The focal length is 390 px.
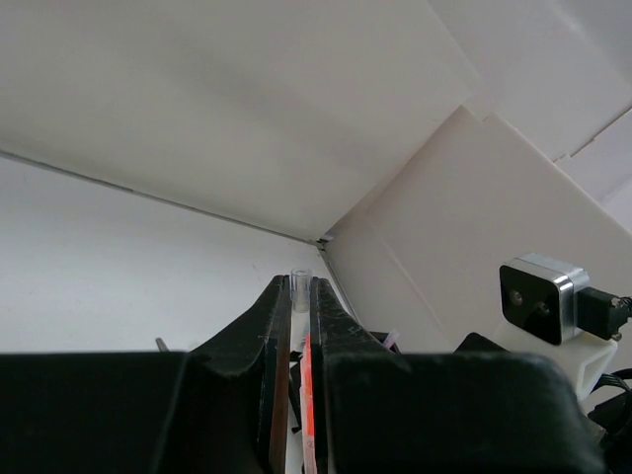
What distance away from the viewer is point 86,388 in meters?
0.03

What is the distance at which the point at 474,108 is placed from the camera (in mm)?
902

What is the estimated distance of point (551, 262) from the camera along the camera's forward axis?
0.22 meters

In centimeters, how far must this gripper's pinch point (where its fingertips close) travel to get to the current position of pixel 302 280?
0.2

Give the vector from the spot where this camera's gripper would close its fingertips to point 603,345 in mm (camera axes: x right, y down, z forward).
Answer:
(154, 37, 49)

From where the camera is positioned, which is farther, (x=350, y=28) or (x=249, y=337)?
(x=350, y=28)

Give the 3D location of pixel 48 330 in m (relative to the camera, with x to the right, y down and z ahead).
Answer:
(-0.308, 0.100, 0.436)

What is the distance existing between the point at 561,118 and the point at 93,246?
1.19 meters

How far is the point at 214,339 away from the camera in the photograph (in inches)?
3.44

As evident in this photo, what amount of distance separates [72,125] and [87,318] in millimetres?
301

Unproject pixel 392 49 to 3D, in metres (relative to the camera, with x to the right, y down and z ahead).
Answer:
(0.132, -0.346, 0.689)

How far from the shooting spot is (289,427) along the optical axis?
0.58 meters

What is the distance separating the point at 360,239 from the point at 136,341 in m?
0.68

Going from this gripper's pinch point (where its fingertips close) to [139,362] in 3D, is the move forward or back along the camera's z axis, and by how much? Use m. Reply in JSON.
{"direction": "back", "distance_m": 0.116}

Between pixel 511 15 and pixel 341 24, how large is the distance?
370 millimetres

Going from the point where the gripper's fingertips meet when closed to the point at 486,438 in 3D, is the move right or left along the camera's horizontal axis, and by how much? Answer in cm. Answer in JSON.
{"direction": "right", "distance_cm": 1.9}

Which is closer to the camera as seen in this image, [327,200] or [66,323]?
[66,323]

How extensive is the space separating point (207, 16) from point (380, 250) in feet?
2.20

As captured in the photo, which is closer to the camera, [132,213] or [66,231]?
[66,231]

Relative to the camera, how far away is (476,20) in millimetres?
716

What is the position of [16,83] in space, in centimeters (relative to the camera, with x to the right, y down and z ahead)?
(-40.2, -21.1, 50.8)

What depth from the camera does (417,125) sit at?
0.86 metres

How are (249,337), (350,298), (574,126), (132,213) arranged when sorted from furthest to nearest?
(574,126), (350,298), (132,213), (249,337)

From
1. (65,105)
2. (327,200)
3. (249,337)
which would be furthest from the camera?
(327,200)

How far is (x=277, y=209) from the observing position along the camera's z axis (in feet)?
2.97

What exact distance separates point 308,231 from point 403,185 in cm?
27.3

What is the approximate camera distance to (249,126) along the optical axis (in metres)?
0.70
